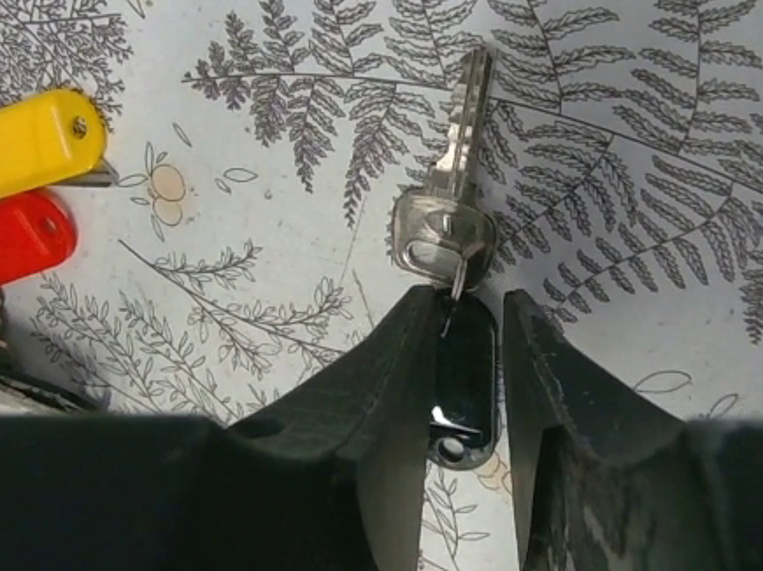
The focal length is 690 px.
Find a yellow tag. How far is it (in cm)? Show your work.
Pixel: (30, 144)
Edges: (18, 103), (43, 184)
Apparent size = sqrt((43 - 18)**2 + (184 - 103)**2) = 85 px
Physical size ~ 2.1 cm
Distance = focal length * physical size / apparent size = 690 * 2.1 / 85 = 17.0 cm
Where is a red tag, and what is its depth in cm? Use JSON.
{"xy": [18, 237], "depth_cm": 18.6}
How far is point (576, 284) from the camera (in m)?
0.15
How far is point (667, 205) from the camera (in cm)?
13.8
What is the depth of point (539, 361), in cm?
9.9
